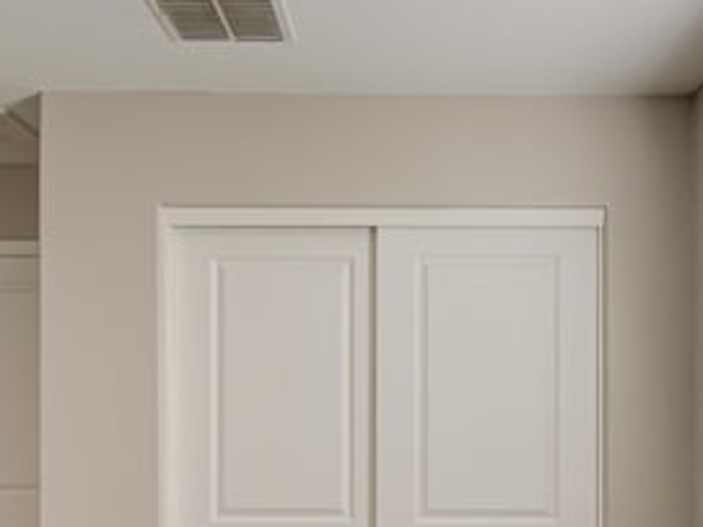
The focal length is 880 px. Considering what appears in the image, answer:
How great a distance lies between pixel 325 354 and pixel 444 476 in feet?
2.00

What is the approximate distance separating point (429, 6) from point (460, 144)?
75cm

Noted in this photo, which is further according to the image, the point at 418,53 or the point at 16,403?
the point at 16,403

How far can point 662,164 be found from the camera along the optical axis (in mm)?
3067

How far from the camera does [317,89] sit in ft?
10.3

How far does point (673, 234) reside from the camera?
119 inches

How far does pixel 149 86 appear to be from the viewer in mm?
3169

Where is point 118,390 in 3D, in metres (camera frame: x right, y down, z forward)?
(-0.80, 0.45, 3.09)

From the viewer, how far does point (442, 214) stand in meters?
3.12

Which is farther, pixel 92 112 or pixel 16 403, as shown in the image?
pixel 16 403

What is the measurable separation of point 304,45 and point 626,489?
71.1 inches

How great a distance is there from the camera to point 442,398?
3.06m

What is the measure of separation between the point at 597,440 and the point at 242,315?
134cm

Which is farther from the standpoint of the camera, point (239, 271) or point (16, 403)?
point (16, 403)

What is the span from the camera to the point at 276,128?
3.19 meters

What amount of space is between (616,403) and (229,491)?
1.41m

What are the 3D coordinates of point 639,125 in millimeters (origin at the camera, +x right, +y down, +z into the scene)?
(1020, -479, 3085)

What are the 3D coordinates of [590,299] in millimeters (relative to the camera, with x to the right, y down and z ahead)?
(850, 131, 3054)

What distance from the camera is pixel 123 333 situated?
3.12 m

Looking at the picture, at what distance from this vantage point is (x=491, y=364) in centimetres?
306

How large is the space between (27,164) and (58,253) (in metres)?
1.12
